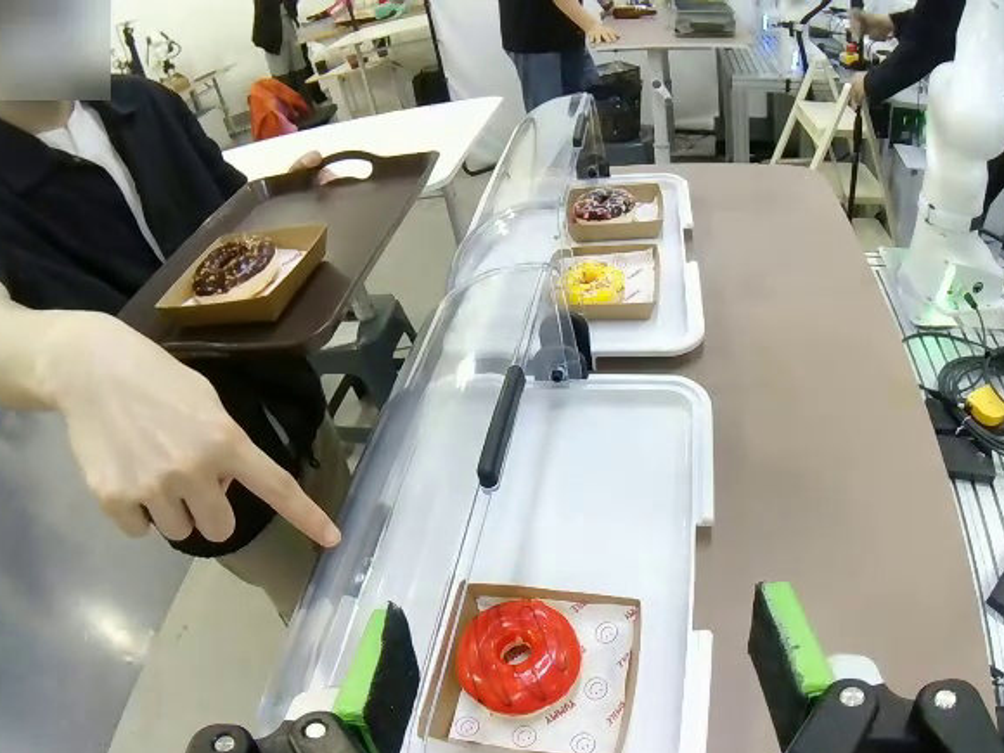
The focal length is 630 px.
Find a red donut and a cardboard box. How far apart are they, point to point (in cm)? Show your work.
Red donut: at (518, 662), depth ≈ 45.3 cm
Cardboard box: at (615, 229), depth ≈ 85.3 cm
Difference across the image ≈ 47.4 cm
Depth difference = 85.3 - 45.3 = 40.0 cm
Distance = √(difference across the image² + depth difference²) = √(47.4² + 40.0²) = 62.0 cm
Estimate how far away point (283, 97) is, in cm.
367.1
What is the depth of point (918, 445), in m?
0.549
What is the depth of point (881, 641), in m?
0.426
